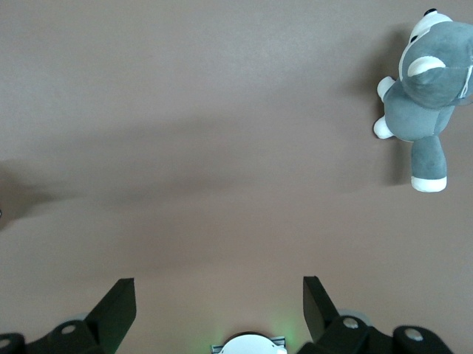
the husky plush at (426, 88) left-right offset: 11 inches right
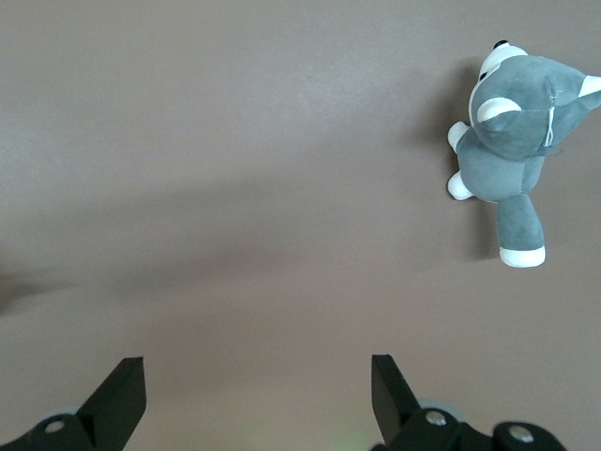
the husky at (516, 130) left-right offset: 10 inches right
